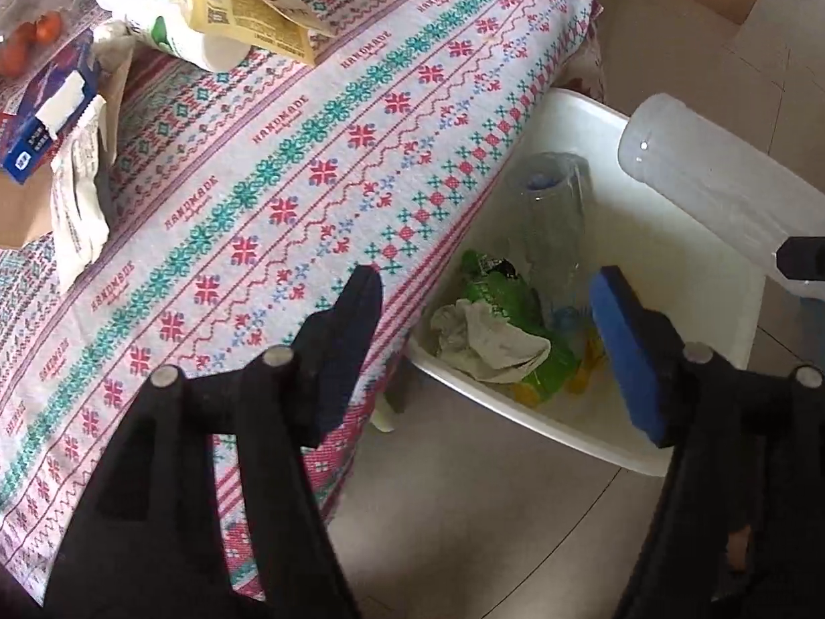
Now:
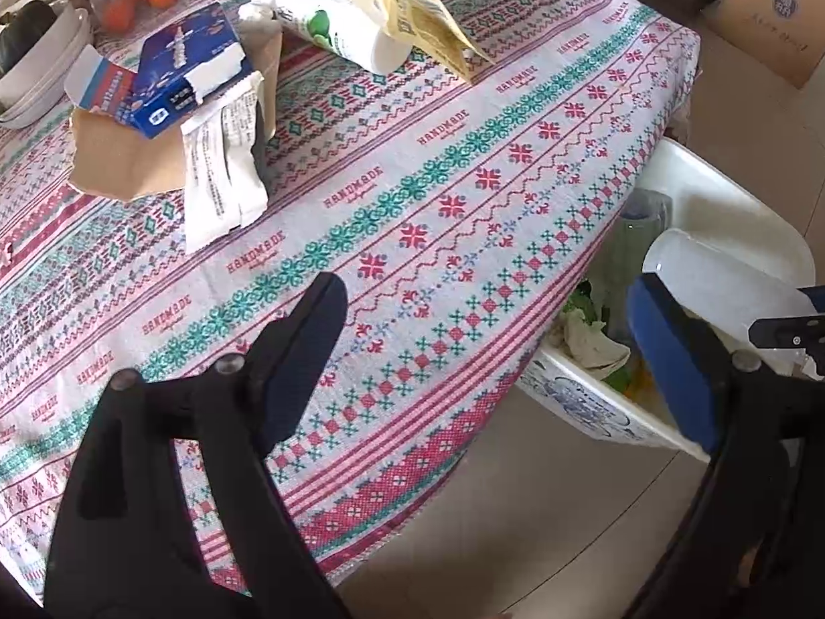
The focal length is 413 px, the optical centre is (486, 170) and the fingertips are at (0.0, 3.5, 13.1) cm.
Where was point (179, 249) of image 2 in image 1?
[57, 292]
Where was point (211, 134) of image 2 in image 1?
[66, 170]
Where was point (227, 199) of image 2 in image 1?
[81, 234]
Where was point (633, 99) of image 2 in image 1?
[505, 50]
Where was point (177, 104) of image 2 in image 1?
[36, 144]
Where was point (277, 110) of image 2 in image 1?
[130, 131]
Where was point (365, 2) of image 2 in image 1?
out of view
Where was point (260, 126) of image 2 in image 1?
[102, 154]
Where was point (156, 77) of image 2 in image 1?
[21, 120]
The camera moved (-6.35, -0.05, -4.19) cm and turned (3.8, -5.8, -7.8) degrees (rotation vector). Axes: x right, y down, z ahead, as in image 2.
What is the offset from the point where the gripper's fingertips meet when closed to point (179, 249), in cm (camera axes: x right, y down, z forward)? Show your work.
Same point in image 1: (57, 292)
Lens distortion: too large to triangulate
Estimated depth ≈ 19.7 cm
Right of the camera ≈ -18.7 cm
Down from the camera ≈ 4.8 cm
From the fingertips = (right, down, depth) - fingertips = (-18.7, 4.8, 19.7) - (0.0, 3.5, 13.1) = (-18.7, 1.3, 6.6) cm
If I closed now, would that point be between the fingertips? no
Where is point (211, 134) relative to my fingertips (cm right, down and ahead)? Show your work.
Same point in image 1: (66, 170)
Lens distortion: too large to triangulate
Estimated depth ≈ 21.5 cm
Right of the camera ≈ -17.0 cm
Down from the camera ≈ -2.2 cm
From the fingertips = (right, down, depth) - fingertips = (-17.0, -2.2, 21.5) - (0.0, 3.5, 13.1) = (-17.0, -5.7, 8.4) cm
If I closed now, would that point be between the fingertips? no
